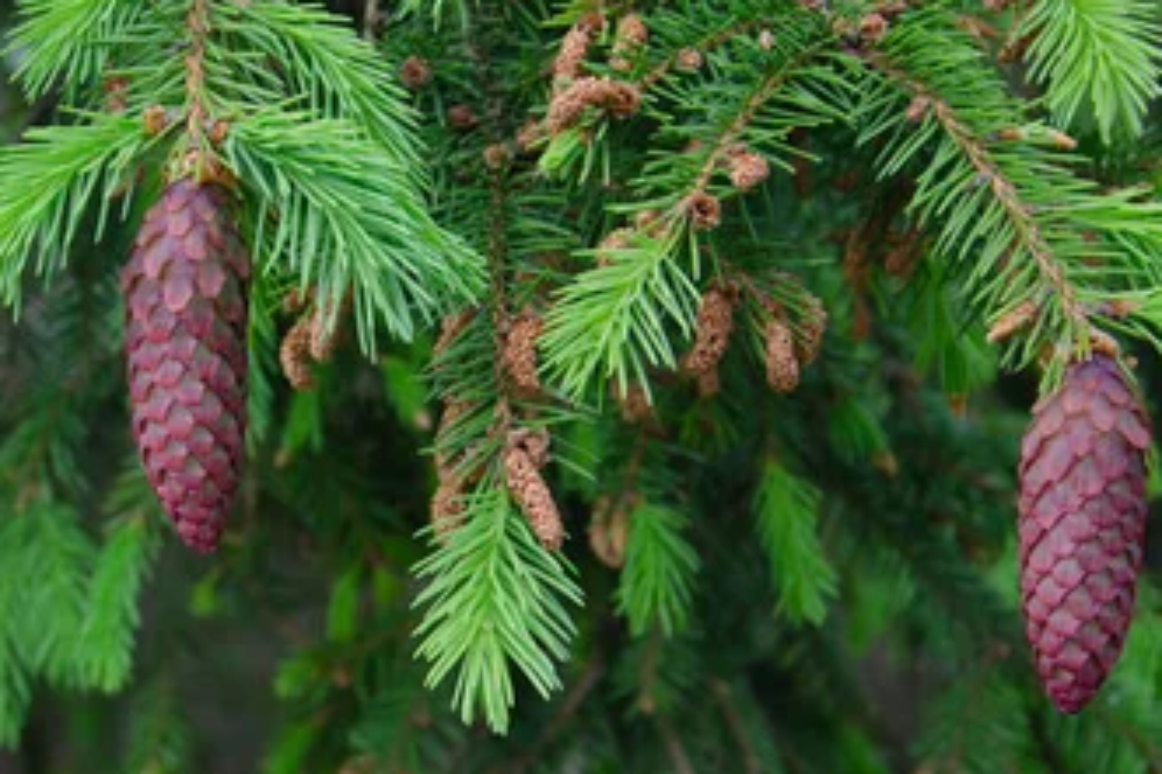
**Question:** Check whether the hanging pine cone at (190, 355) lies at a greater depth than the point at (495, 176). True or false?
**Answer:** False.

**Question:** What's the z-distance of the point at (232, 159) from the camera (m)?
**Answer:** Roughly 0.546 m.

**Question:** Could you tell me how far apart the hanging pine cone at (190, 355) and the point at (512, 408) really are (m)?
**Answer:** Roughly 0.104 m.

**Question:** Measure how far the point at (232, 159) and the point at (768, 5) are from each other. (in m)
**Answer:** Roughly 0.172 m.

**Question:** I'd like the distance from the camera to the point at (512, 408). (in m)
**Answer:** Roughly 0.602 m.

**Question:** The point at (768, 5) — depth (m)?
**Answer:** Roughly 0.629 m.

